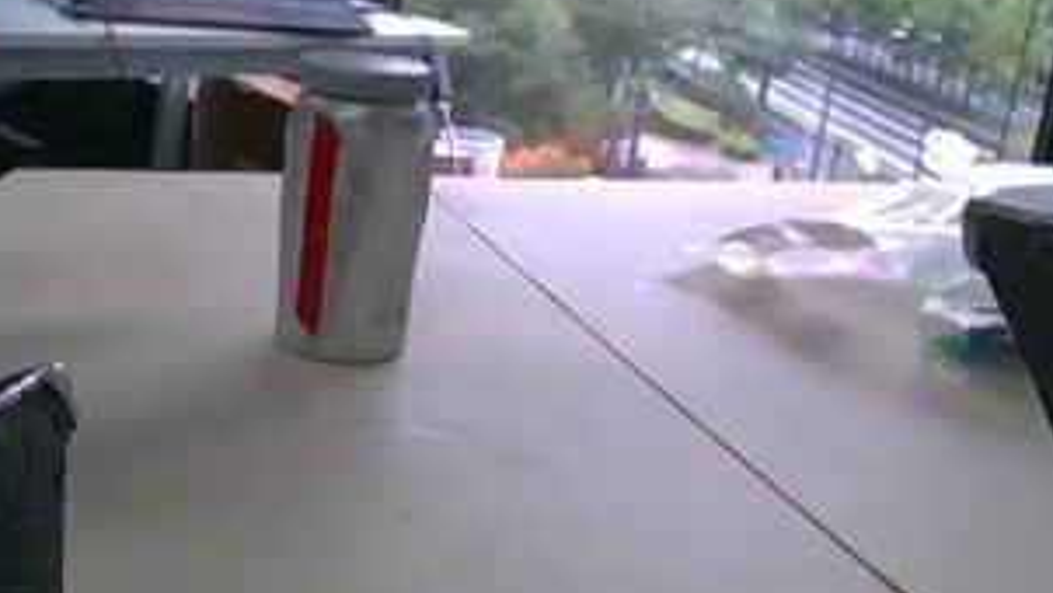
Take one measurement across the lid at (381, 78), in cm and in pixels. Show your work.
Physical size ≈ 4.6 cm
Edge pixels: (301, 69), (429, 84)
Apparent size = √((429 − 301)² + (84 − 69)²) = 129 px
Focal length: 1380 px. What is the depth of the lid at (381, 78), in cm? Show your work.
Distance from the camera = focal length × physical size ÷ apparent size = 1380 × 4.6 ÷ 129 = 49.2 cm
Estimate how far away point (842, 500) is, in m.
0.440
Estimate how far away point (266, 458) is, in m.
0.413
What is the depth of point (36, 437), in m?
0.099
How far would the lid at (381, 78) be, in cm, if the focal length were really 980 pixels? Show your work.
Distance from the camera = focal length × physical size ÷ apparent size = 980 × 4.6 ÷ 129 = 34.9 cm
